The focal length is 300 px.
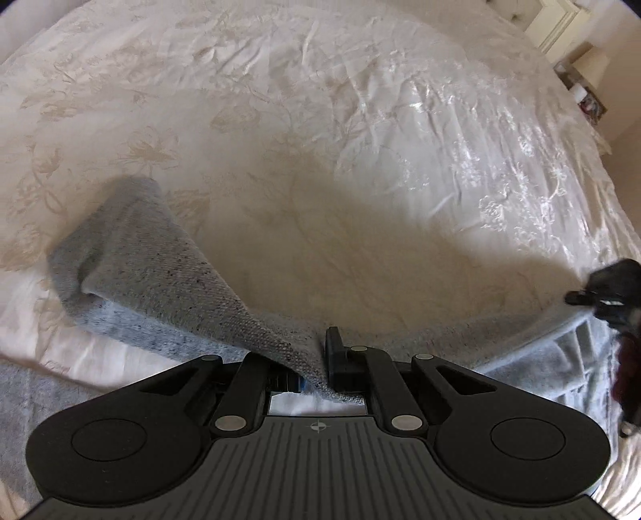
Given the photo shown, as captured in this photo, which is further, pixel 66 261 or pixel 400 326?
pixel 400 326

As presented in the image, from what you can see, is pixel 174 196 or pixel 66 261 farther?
pixel 174 196

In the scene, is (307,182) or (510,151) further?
(510,151)

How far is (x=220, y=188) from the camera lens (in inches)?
9.56

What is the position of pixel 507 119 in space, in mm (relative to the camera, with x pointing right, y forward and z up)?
(366, 442, 285)

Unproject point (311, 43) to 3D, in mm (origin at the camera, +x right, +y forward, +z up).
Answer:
(-12, 363, 343)

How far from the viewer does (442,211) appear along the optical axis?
0.979 feet

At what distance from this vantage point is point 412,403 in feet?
0.219

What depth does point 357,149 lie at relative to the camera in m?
0.297

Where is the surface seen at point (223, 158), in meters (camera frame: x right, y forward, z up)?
(-0.088, 0.254, 0.100)

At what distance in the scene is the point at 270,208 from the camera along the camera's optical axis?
0.814 feet

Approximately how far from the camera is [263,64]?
1.045ft

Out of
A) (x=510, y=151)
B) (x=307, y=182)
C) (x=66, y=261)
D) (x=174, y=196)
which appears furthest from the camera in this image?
(x=510, y=151)

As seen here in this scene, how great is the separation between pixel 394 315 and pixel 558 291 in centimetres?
27.9

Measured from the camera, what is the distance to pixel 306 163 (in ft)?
0.900

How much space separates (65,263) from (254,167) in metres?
0.184

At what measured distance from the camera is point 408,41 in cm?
45.4

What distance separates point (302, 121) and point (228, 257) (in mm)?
172

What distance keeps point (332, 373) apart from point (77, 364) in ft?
0.670

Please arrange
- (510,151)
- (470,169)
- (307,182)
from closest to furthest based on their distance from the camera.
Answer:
(307,182)
(470,169)
(510,151)

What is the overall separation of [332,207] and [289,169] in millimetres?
55

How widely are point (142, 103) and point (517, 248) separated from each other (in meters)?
0.479

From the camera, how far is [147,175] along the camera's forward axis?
22.8 cm
